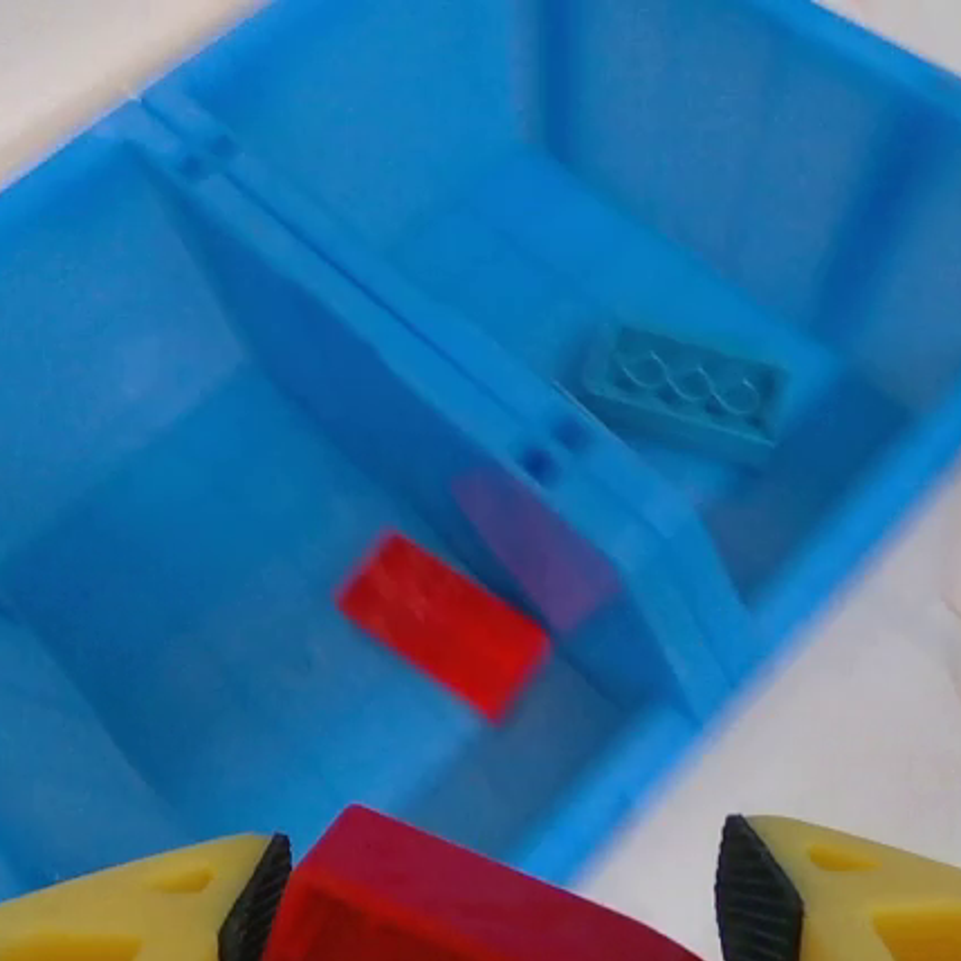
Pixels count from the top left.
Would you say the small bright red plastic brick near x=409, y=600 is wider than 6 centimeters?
No
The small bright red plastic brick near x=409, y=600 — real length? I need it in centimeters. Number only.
6.5
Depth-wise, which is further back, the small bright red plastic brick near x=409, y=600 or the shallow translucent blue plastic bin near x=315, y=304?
small bright red plastic brick
